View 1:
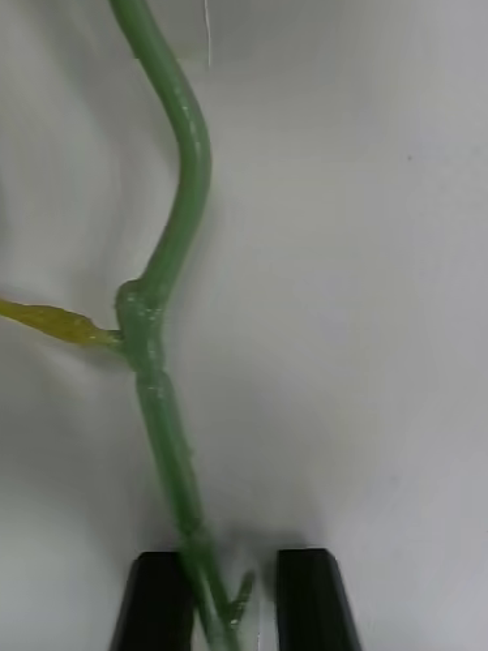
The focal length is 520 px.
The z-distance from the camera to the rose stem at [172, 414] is 9 centimeters.
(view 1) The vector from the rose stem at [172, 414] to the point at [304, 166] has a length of 5 centimeters.
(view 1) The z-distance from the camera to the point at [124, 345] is 9 centimeters.
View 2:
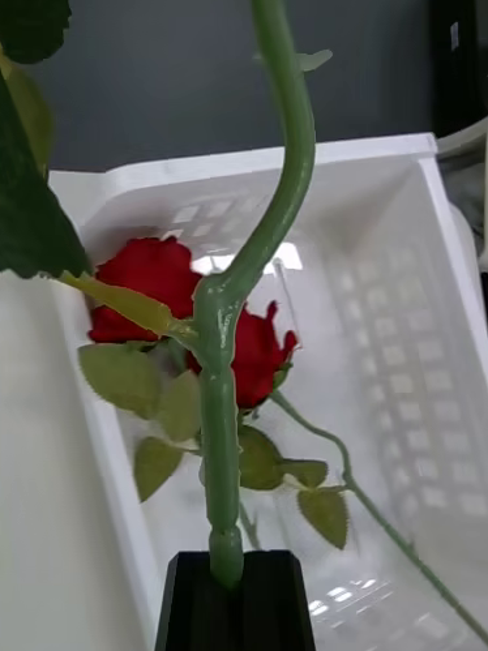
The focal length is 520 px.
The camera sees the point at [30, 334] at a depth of 35 centimeters.
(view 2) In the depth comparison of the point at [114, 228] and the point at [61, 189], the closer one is the point at [114, 228].
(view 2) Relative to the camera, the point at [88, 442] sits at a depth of 36 centimeters.
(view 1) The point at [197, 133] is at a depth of 8 centimeters.
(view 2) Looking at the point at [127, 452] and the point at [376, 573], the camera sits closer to the point at [127, 452].
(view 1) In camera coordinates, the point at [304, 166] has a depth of 8 centimeters.
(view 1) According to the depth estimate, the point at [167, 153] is 8 centimeters from the camera.
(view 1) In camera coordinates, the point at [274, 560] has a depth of 10 centimeters.
